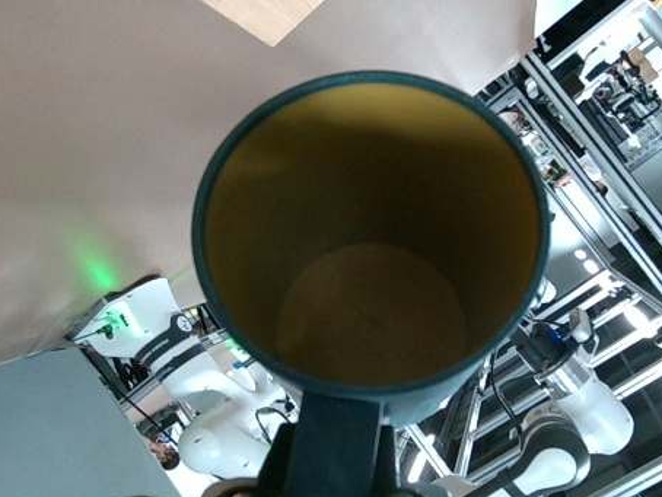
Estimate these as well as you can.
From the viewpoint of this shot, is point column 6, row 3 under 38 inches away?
yes
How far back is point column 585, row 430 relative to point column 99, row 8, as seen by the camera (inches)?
18.1
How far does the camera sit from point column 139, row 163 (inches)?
29.0
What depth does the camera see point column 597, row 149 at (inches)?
59.1
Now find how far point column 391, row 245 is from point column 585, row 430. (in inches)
35.2
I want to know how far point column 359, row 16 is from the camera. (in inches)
30.0
